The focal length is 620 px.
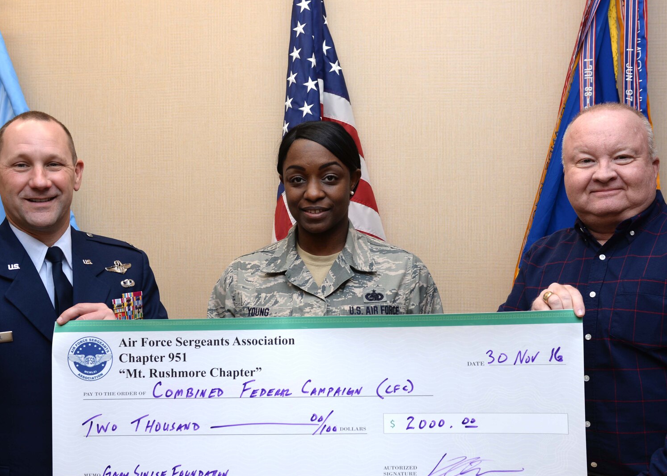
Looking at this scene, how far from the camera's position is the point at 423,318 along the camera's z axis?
1.53 meters

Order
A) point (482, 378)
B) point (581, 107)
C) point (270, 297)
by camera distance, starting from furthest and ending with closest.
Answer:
point (581, 107) → point (270, 297) → point (482, 378)

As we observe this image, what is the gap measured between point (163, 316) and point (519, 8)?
1.90m

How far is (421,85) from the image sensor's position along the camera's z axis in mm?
2653

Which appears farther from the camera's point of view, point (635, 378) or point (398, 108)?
point (398, 108)

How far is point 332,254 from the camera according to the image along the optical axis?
193cm

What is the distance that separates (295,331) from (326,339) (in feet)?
0.26

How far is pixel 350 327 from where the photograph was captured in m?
1.54

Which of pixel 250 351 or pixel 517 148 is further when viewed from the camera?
pixel 517 148

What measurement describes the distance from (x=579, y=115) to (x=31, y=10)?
238 cm

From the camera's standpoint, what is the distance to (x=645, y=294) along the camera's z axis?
1.51m

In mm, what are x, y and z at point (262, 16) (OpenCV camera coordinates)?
(-309, -955, 2705)

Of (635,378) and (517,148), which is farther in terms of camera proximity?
(517,148)

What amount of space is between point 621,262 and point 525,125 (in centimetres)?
116

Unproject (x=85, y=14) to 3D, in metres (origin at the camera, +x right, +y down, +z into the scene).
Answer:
(-1.10, -0.98, 2.76)

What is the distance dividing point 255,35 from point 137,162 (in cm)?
76

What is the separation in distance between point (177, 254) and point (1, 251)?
1127 millimetres

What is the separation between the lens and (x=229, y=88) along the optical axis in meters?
2.71

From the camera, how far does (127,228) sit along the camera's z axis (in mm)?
2749

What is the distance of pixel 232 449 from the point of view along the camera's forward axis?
4.97ft

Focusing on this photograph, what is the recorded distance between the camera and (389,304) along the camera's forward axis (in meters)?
1.80

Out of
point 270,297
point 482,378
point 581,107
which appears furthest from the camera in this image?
point 581,107

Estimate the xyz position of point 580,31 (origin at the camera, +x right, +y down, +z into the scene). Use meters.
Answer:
(0.95, -0.79, 2.42)
